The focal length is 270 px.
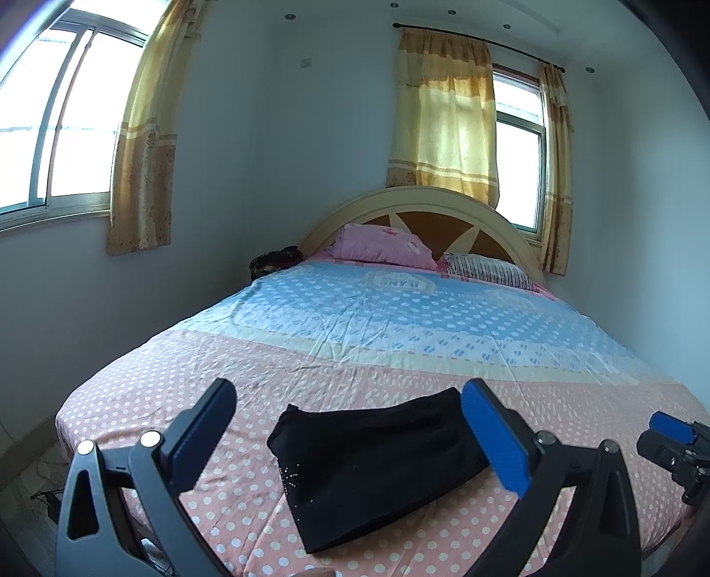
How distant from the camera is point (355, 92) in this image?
1.696m

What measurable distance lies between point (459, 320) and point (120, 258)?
145.6cm

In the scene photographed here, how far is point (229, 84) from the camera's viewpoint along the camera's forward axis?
1.318 meters

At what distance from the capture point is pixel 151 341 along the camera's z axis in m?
0.503

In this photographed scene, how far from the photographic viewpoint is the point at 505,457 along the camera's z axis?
0.214ft

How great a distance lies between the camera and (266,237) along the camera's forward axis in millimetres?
2151

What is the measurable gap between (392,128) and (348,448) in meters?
2.127

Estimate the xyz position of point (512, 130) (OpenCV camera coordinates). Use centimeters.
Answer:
(139.3, -145.3, 162.1)

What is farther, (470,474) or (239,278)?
(239,278)

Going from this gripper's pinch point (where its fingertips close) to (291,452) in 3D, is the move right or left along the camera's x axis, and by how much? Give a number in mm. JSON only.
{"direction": "left", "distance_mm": 60}

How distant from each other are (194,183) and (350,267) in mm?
1100

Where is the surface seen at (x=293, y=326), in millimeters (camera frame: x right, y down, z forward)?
(-133, 57, 672)

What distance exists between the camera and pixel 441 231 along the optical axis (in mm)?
1852

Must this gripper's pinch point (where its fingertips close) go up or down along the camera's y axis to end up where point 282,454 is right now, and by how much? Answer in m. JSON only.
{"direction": "down", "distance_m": 0.129}

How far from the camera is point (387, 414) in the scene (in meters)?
0.338

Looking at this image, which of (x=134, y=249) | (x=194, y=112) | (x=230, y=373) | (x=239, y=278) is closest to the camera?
(x=230, y=373)

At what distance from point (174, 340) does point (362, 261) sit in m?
1.195

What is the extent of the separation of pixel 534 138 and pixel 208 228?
2.688 metres

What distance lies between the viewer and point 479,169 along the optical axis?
170.7 centimetres

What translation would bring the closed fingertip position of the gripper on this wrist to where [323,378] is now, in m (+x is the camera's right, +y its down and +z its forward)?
(-0.042, 0.100, 0.341)

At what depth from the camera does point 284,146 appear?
191.7cm

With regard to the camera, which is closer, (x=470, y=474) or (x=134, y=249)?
(x=470, y=474)

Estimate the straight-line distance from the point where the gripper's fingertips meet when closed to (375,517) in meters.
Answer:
0.191

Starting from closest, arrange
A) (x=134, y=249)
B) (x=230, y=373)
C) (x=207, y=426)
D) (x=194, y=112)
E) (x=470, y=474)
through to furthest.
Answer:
(x=207, y=426) < (x=470, y=474) < (x=230, y=373) < (x=134, y=249) < (x=194, y=112)

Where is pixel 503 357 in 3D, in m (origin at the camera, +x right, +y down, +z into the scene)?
(0.391, 0.136, 0.588)

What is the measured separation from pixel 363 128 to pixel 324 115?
1.142 feet

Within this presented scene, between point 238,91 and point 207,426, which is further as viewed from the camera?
point 238,91
